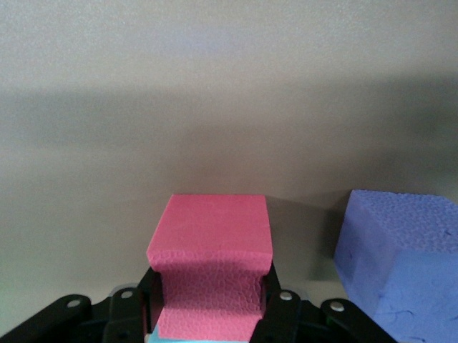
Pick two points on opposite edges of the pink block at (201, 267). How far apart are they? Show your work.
Actual size ≈ 5.6 cm
Opposite edges: (152, 267), (269, 267)
Size in pixels = 269 - 152 = 117 px
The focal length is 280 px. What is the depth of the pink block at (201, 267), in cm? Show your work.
Depth = focal length × actual size / size in pixels = 280 × 5.6 / 117 = 13.4 cm
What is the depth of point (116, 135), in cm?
16.2
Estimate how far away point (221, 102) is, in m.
0.151
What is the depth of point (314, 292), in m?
0.206
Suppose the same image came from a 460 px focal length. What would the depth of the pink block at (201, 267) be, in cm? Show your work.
Depth = focal length × actual size / size in pixels = 460 × 5.6 / 117 = 22.0 cm
